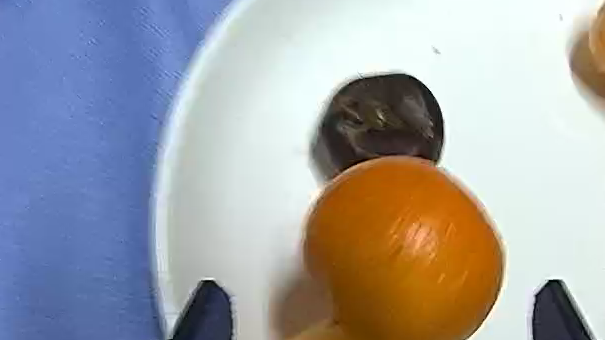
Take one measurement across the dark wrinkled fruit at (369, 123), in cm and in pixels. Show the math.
True size ≈ 4.0 cm
Edges: (315, 131), (441, 113)
Size in pixels = sqrt((441 - 315)^2 + (131 - 113)^2) = 127 px
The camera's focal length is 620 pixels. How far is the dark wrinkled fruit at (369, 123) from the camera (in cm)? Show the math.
Depth = focal length * true size / size in pixels = 620 * 4.0 / 127 = 19.5 cm
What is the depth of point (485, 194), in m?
0.210
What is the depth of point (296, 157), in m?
0.199
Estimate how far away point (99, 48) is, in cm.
21.2
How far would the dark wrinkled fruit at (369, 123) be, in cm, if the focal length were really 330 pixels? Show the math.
Depth = focal length * true size / size in pixels = 330 * 4.0 / 127 = 10.4 cm
